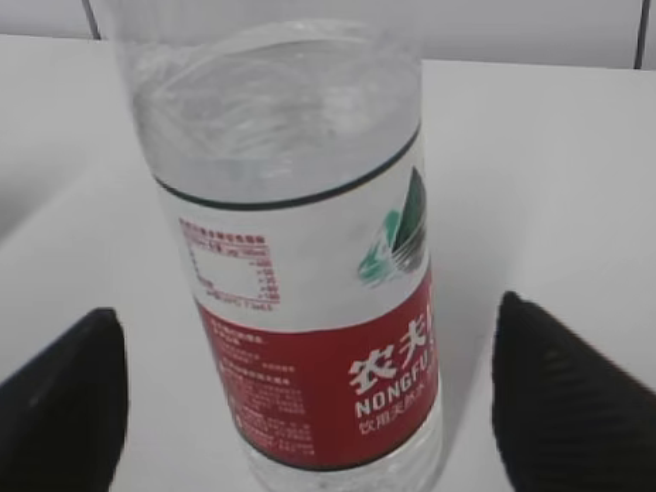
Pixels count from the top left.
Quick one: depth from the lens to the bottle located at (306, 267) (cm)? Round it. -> Approximately 15 cm.
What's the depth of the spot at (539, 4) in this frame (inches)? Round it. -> Approximately 17 in.
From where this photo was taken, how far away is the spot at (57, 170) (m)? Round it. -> Approximately 0.41 m.
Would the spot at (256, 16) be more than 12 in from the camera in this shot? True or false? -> True.
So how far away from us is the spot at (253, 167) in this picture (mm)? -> Approximately 132 mm.
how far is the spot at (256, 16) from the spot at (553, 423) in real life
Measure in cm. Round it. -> Approximately 46 cm.
